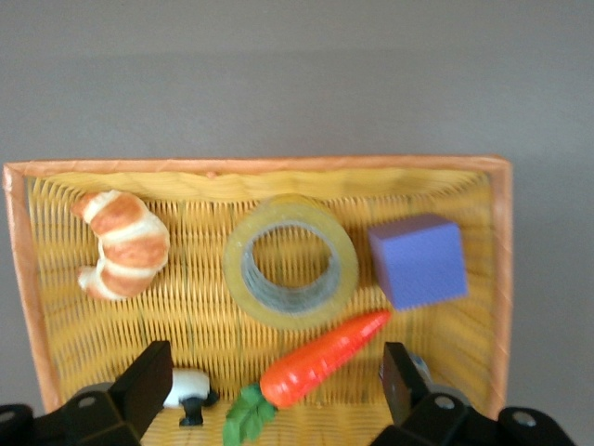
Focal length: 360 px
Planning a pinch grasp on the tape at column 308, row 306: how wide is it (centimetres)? roughly 10.8 centimeters
